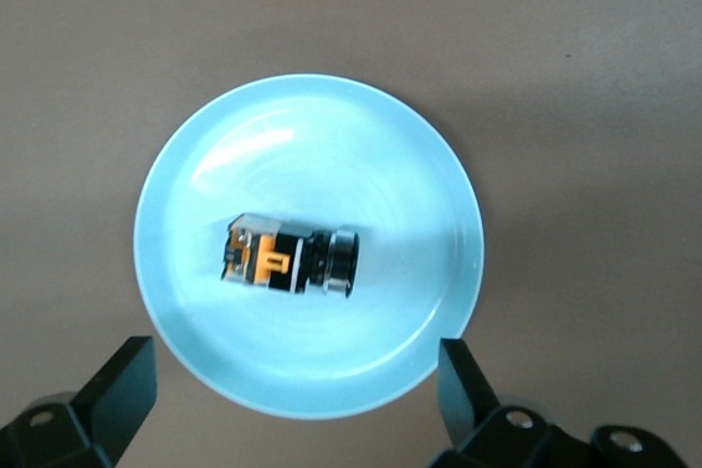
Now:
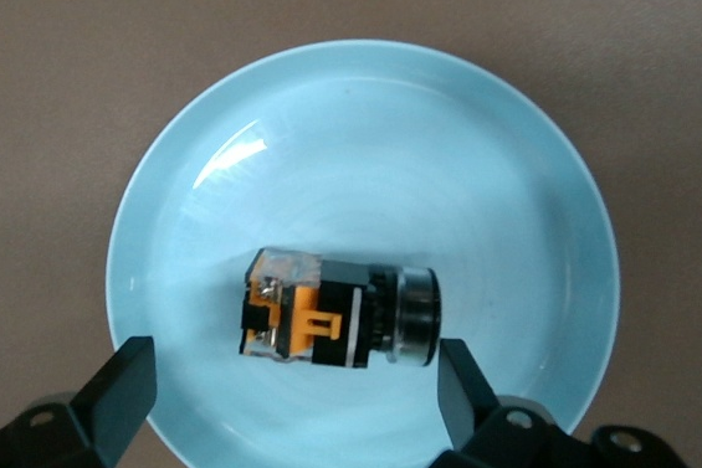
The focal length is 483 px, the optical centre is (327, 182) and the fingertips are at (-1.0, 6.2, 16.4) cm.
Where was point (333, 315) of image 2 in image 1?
[283, 256]
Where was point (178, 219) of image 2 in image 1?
[186, 190]
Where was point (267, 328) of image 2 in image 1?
[240, 262]
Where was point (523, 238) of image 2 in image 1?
[426, 217]
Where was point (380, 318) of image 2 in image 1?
[316, 261]
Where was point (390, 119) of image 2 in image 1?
[338, 129]
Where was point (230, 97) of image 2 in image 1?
[226, 108]
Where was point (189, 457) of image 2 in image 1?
[186, 354]
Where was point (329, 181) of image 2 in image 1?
[293, 169]
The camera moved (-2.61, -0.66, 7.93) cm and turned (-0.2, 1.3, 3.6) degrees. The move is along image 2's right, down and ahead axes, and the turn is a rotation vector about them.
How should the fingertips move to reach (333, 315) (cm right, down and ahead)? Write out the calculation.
In image 1: (283, 256)
Lens distortion: small
With the camera's turn undone = (283, 256) rotated by (0.2, -1.3, -3.6) degrees = (277, 257)
Shift in y = 257 − 315 = -58 px
Pixels from centre = 257 − 182 = 75 px
Depth = (focal length × move down − pixels from centre × move ahead) ÷ shift = (483 × (-0.66) − 75 × 7.93) ÷ (-58) = (-318.78 − 594.75) ÷ (-58) = -913.53 ÷ (-58) = 15.8 cm
Right of the camera = (x − centre x) × depth ÷ focal length = (333 − 327) × 15.8 ÷ 483 = 0.2 cm
Down from the camera = (y − centre y) × depth ÷ focal length = (315 − 182) × 15.8 ÷ 483 = 4.4 cm
Offset = (right, down, depth) − fingertips = (0.2, 4.4, 15.8) − (-1.0, 6.2, 16.4) = (1.2, -1.8, -0.6) cm
Between the fingers? no
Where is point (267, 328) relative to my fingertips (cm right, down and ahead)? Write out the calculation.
In image 1: (240, 262)
Lens distortion: small
With the camera's turn undone = (240, 262) rotated by (0.2, -1.3, -3.6) degrees = (234, 266)
Shift in y = 266 − 328 = -62 px
Pixels from centre = 266 − 182 = 84 px
Depth = (focal length × move down − pixels from centre × move ahead) ÷ shift = (483 × (-0.66) − 84 × 7.93) ÷ (-62) = (-318.78 − 666.12) ÷ (-62) = -984.9 ÷ (-62) = 15.9 cm
Right of the camera = (x − centre x) × depth ÷ focal length = (267 − 327) × 15.9 ÷ 483 = -2.0 cm
Down from the camera = (y − centre y) × depth ÷ focal length = (328 − 182) × 15.9 ÷ 483 = 4.8 cm
Offset = (right, down, depth) − fingertips = (-2.0, 4.8, 15.9) − (-1.0, 6.2, 16.4) = (-1.0, -1.4, -0.5) cm
Between the fingers? maybe
